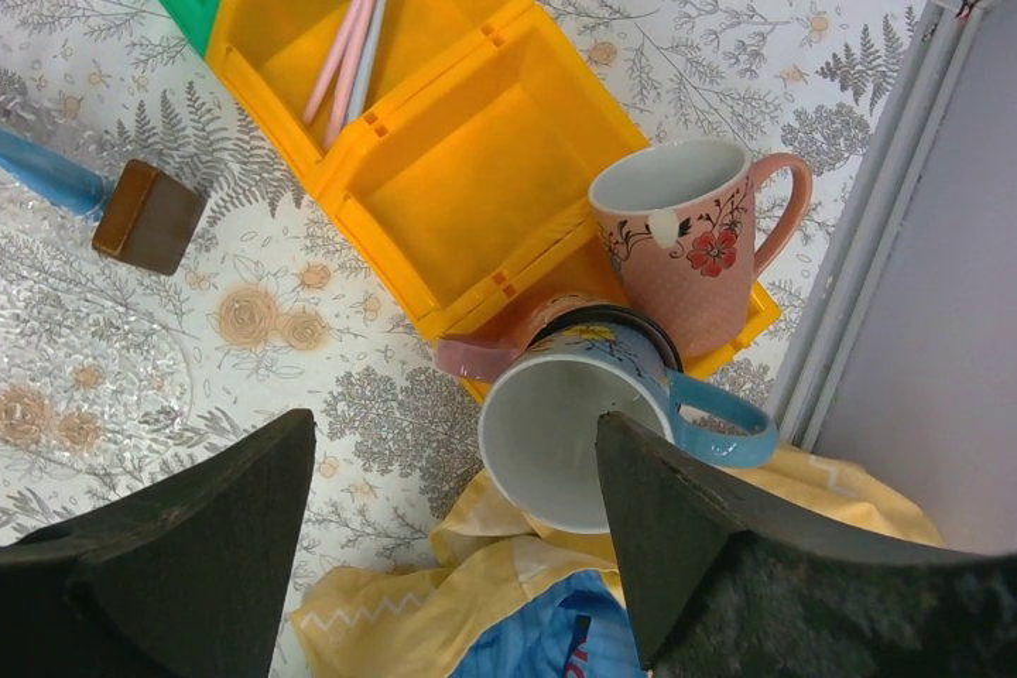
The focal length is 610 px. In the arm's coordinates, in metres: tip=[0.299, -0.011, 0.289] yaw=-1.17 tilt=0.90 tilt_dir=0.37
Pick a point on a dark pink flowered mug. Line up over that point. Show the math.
Dark pink flowered mug: pixel (687, 286)
Going straight down, the gripper lands at: (442, 383)
Gap right in the picture ~ 0.122 m
Gap up in the picture ~ 0.052 m
Picture right, in the arm's axes = (cos(yaw), sin(yaw)) = (cos(-1.17), sin(-1.17)) = (0.390, -0.921)
Picture up, in the arm's axes = (-sin(yaw), cos(yaw)) = (0.921, 0.390)
Move = gap right * picture right + gap up * picture up = 0.122 * (0.390, -0.921) + 0.052 * (0.921, 0.390) = (0.095, -0.092) m
Target = tip + move = (0.299, -0.011) + (0.095, -0.092) = (0.394, -0.103) m
Length of the move = sqrt(0.095**2 + (-0.092)**2) = 0.132 m
Lined up before the move (within 0.02 m)? 0.132 >= 0.02, so no
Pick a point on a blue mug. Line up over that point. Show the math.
Blue mug: pixel (554, 415)
Going straight down, the gripper lands at: (442, 383)
Gap right in the picture ~ 0.049 m
Gap up in the picture ~ -0.010 m
Picture right, in the arm's axes = (cos(yaw), sin(yaw)) = (cos(-1.17), sin(-1.17)) = (0.390, -0.921)
Picture up, in the arm's axes = (-sin(yaw), cos(yaw)) = (0.921, 0.390)
Move = gap right * picture right + gap up * picture up = 0.049 * (0.390, -0.921) + (-0.010) * (0.921, 0.390) = (0.010, -0.049) m
Target = tip + move = (0.299, -0.011) + (0.010, -0.049) = (0.309, -0.060) m
Length of the move = sqrt(0.010**2 + (-0.049)**2) = 0.050 m
Lined up before the move (within 0.02 m)? 0.050 >= 0.02, so no
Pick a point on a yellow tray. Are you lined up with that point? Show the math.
Yellow tray: pixel (449, 180)
Going straight down, the gripper lands at: (442, 383)
Gap right in the picture ~ 0.006 m
Gap up in the picture ~ 0.145 m
Picture right, in the arm's axes = (cos(yaw), sin(yaw)) = (cos(-1.17), sin(-1.17)) = (0.390, -0.921)
Picture up, in the arm's axes = (-sin(yaw), cos(yaw)) = (0.921, 0.390)
Move = gap right * picture right + gap up * picture up = 0.006 * (0.390, -0.921) + 0.145 * (0.921, 0.390) = (0.136, 0.051) m
Target = tip + move = (0.299, -0.011) + (0.136, 0.051) = (0.435, 0.040) m
Length of the move = sqrt(0.136**2 + 0.051**2) = 0.145 m
Lined up (within 0.02 m)? 0.145 >= 0.02, so no
